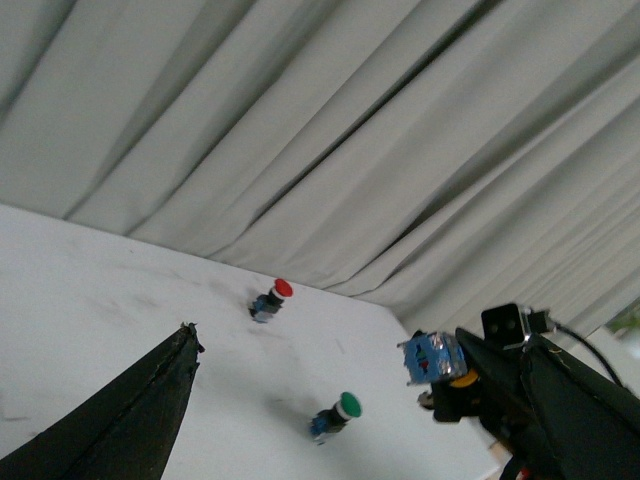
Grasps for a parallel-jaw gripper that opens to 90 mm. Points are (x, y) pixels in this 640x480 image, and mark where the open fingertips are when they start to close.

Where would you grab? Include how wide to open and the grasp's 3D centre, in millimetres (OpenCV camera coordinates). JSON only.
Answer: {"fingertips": [[325, 398], [351, 433]], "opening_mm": 58, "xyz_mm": [24, 236, 551]}

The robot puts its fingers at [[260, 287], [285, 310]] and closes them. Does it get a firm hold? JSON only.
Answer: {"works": true}

